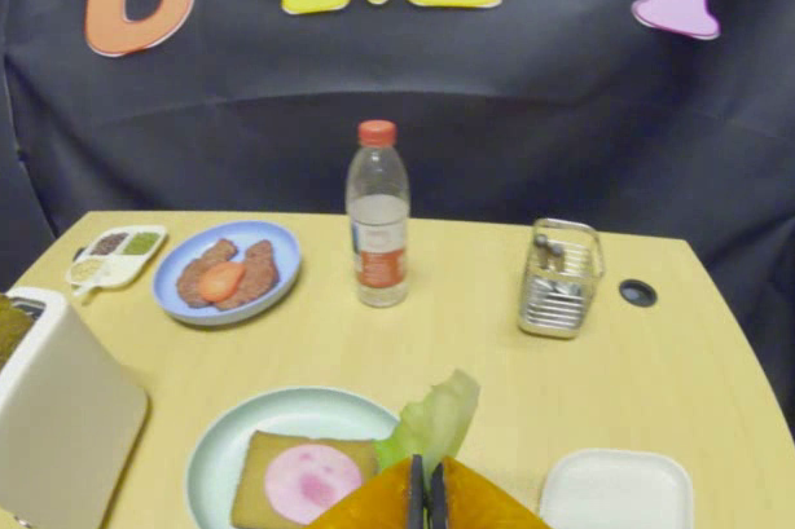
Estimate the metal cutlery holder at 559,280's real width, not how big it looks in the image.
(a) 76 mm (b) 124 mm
(a) 76 mm

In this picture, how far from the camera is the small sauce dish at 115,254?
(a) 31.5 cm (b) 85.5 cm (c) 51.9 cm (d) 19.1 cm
(c) 51.9 cm

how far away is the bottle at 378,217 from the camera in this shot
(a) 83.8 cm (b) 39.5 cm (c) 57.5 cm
(b) 39.5 cm

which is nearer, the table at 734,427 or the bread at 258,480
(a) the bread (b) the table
(a) the bread

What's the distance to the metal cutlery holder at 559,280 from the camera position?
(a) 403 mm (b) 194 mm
(a) 403 mm

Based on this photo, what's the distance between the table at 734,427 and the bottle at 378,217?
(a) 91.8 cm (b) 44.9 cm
(b) 44.9 cm

